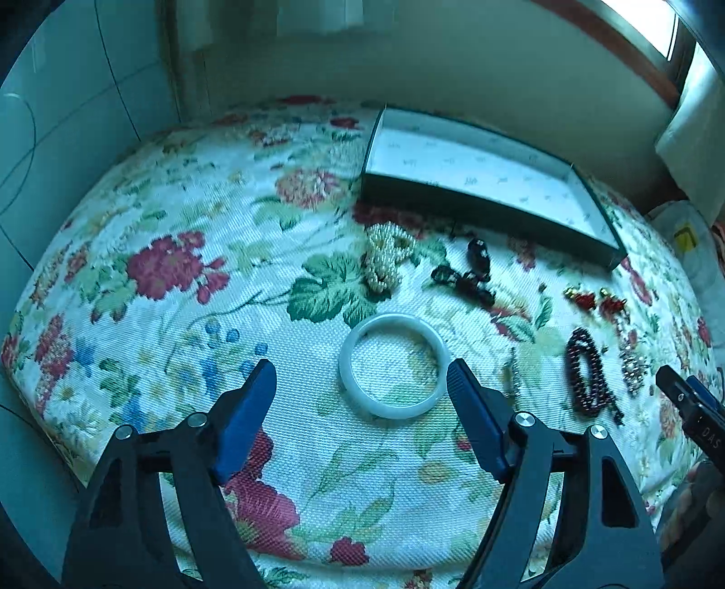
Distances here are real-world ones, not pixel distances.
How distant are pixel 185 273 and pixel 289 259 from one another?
0.089 m

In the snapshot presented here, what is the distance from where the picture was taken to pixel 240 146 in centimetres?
31.0

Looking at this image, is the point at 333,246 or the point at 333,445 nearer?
the point at 333,445

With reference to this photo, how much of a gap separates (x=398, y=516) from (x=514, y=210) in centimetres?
25.8

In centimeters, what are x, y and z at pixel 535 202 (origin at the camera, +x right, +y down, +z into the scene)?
(22.3, -11.6, 29.6)

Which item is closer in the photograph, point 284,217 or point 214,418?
point 214,418

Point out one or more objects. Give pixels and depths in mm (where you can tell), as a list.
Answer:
- pearl strand [384, 259]
- dark bead bracelet [587, 372]
- white jade bangle [393, 366]
- black pendant [480, 261]: 216 mm

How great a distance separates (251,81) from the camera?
19.20 inches

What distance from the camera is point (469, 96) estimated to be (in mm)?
475

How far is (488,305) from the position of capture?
0.666ft

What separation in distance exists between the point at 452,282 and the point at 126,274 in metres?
0.285

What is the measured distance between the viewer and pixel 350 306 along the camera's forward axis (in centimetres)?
19.2

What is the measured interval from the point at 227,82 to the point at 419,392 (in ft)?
2.506

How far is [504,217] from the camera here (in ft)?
0.769

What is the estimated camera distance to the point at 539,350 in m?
0.183

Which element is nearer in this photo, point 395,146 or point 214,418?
point 214,418

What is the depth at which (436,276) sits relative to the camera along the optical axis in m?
0.209

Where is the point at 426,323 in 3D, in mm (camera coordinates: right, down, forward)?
(41, 20, 175)
